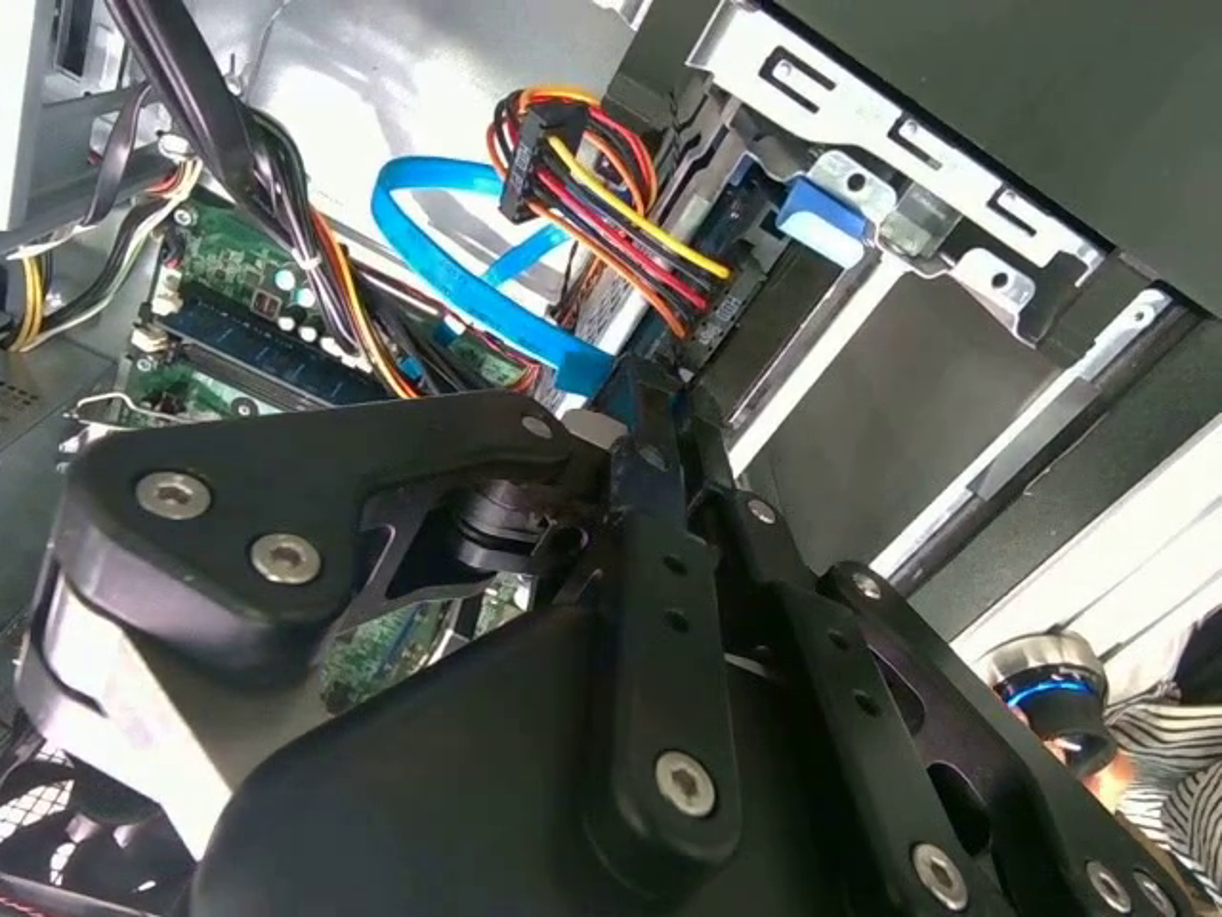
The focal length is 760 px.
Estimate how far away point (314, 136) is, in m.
0.29
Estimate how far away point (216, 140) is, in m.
0.18
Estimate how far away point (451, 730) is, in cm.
6.7
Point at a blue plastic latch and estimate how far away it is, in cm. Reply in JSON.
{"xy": [829, 228], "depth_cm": 13.9}
